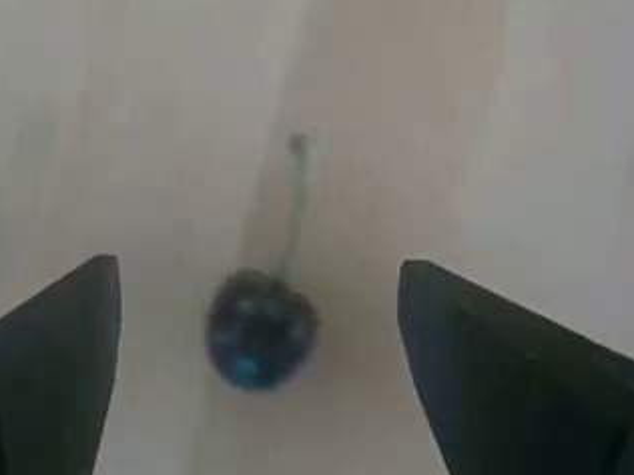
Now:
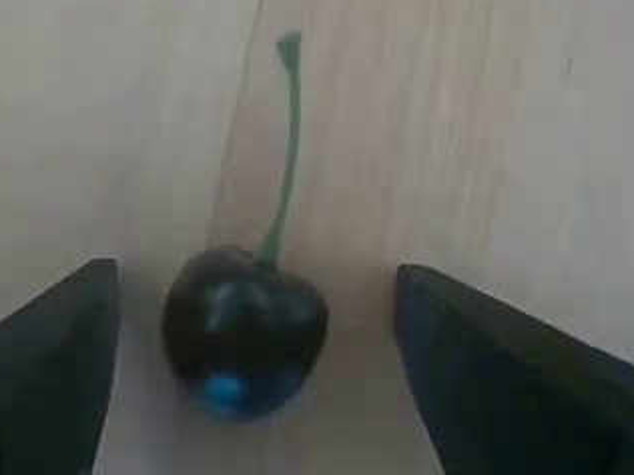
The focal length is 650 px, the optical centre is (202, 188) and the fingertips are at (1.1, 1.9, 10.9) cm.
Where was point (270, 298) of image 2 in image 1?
[279, 309]
